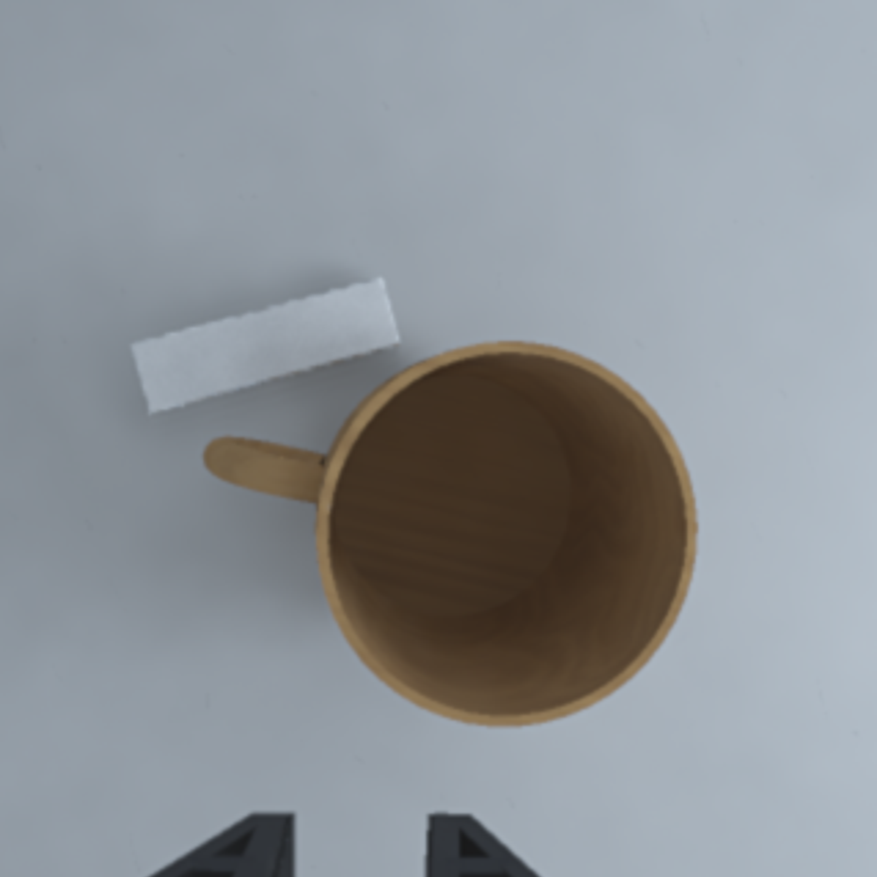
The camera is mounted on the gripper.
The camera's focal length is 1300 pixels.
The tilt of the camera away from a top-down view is 7°.
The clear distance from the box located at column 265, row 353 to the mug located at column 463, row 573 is 10 millimetres.
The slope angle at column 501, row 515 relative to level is 0°.
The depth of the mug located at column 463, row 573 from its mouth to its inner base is 116 millimetres.
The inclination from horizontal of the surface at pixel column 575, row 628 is 88°.
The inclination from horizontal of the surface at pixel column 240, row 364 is 0°.
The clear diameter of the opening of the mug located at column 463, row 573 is 87 millimetres.
